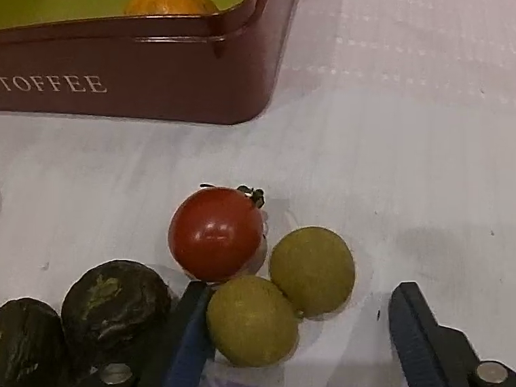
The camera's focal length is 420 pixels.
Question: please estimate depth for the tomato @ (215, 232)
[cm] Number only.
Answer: 10.9

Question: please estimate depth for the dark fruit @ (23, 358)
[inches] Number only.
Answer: 3.4

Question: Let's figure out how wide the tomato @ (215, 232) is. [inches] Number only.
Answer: 1.0

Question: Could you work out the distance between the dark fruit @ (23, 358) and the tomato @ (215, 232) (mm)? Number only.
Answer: 66

